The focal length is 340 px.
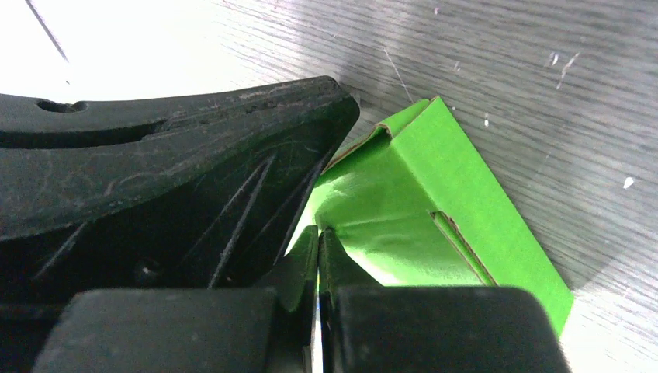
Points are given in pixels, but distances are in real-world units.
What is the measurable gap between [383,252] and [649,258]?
0.074 meters

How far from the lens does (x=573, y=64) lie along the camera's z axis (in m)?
0.069

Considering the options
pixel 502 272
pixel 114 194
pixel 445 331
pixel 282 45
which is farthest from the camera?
pixel 282 45

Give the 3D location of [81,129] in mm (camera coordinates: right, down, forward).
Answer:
(-53, -13, 72)

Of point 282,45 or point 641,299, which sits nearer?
point 641,299

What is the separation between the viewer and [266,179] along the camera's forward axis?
0.325ft

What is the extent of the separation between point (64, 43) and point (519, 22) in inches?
15.41

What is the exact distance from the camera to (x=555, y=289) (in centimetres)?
10.2

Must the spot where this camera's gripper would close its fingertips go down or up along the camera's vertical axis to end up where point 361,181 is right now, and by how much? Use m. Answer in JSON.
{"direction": "up", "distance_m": 0.021}

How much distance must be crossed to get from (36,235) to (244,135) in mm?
45

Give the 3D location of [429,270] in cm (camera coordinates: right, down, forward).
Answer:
(3.5, 2.7, 11.3)

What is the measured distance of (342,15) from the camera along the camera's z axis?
98 mm

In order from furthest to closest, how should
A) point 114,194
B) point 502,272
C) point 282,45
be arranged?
point 282,45 > point 502,272 > point 114,194

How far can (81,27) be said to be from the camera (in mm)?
252

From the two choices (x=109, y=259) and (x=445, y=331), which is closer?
(x=445, y=331)

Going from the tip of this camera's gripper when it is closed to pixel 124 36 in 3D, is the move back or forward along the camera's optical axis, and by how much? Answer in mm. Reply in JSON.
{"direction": "forward", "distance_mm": 61}

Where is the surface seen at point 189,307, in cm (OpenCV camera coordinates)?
(-1.3, 1.2, 3.3)

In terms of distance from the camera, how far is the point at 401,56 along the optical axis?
9.4cm

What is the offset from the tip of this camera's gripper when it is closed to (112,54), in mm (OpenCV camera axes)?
(-153, -118, 94)

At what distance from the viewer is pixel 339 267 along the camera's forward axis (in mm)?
93

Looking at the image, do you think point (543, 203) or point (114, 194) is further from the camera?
point (543, 203)

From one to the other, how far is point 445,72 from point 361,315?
0.077 metres

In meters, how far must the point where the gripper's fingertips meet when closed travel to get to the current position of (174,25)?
0.122

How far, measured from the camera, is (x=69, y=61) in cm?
34.3

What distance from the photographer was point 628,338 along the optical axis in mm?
106

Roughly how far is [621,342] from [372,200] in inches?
3.70

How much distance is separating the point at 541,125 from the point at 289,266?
2.91 inches
